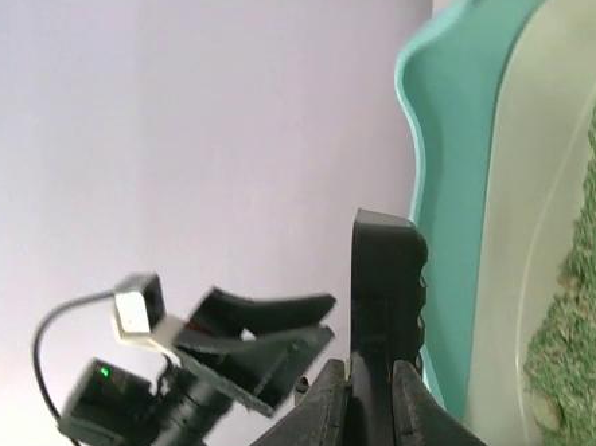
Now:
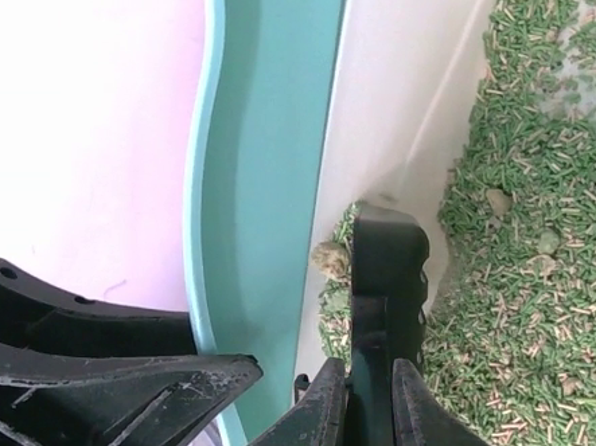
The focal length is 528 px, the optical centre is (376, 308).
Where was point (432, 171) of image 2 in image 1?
[563, 224]
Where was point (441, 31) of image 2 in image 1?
[560, 140]
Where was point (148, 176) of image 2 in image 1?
hidden
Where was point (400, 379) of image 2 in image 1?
on the gripper
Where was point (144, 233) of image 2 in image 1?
hidden
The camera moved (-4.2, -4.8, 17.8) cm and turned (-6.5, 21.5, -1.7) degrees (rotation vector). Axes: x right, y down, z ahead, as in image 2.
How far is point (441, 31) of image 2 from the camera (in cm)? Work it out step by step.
In image 1: (560, 140)
Lens distortion: small
Corrected for the turn = (560, 140) rotated by (6.5, -21.5, 1.7) degrees = (364, 85)
Disparity in x = 364 - 441 = -77 px
Pixels from centre = 364 - 376 = -12 px
Depth = (focal length * move right - pixels from centre * move ahead) / disparity = (528 * (-4.2) - (-12) * 17.8) / (-77) = (-2217.6 - (-213.6)) / (-77) = -2004 / (-77) = 26.0 cm
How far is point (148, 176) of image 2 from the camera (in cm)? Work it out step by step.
In image 1: hidden, so can't triangulate
Depth by eye ≈ 63.8 cm
